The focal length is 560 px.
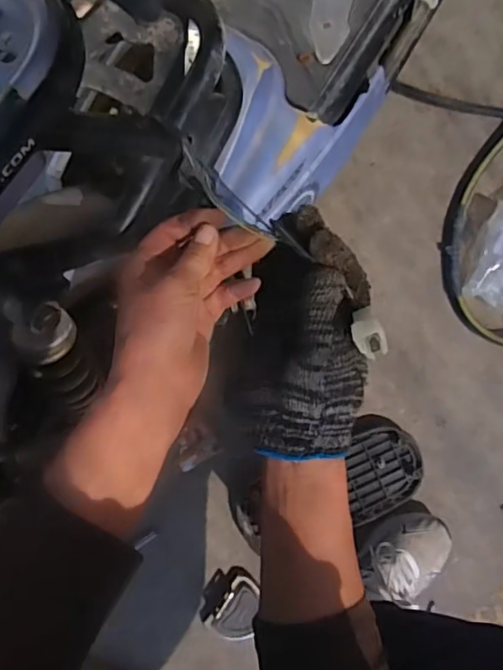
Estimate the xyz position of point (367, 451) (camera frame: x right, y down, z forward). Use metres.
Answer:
(0.169, 0.171, 0.821)

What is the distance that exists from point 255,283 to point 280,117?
21.7 cm

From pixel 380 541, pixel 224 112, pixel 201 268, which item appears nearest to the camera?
pixel 201 268

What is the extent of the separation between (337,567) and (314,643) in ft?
0.196

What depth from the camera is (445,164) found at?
2.915 ft

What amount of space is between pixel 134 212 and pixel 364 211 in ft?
1.776

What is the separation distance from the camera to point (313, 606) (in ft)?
1.175

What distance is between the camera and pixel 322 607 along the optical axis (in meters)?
0.358

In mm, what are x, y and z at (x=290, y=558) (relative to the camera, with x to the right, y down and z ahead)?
(25, 147, 366)

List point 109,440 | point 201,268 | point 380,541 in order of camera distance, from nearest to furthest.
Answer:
point 109,440, point 201,268, point 380,541

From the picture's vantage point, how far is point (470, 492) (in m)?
0.848

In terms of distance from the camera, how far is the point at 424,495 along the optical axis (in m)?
0.845

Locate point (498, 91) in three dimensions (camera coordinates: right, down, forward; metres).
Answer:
(0.390, -0.386, 0.895)

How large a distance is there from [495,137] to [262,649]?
83.4 centimetres

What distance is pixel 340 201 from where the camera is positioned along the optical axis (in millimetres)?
855

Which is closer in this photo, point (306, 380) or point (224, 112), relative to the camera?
point (306, 380)

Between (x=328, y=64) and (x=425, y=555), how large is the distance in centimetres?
63.4

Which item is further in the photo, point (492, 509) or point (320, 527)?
point (492, 509)

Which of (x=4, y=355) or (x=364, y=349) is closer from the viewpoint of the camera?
(x=364, y=349)

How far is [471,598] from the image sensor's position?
0.823m

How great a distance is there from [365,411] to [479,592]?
0.308 meters

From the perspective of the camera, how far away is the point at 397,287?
0.859m

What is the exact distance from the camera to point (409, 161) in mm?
876
